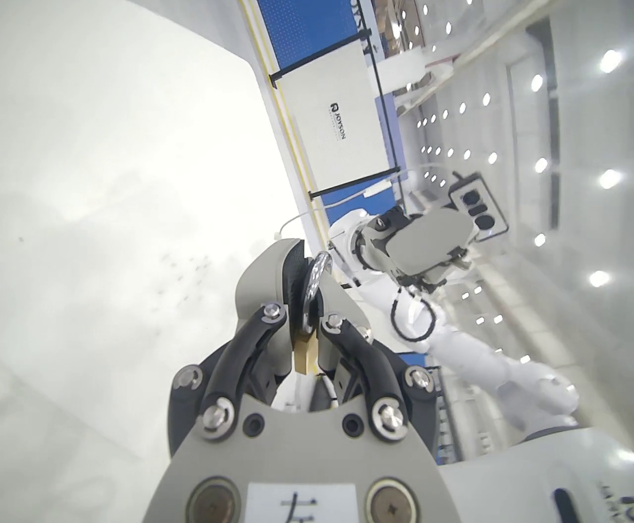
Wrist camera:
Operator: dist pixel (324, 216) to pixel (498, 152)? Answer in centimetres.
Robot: 552.8 cm.
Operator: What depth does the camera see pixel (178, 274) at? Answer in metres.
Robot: 0.278 m.
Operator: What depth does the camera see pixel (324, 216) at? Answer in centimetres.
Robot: 359.5 cm.
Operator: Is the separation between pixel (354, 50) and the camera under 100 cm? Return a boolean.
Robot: False
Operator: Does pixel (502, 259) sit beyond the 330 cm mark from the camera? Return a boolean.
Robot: True
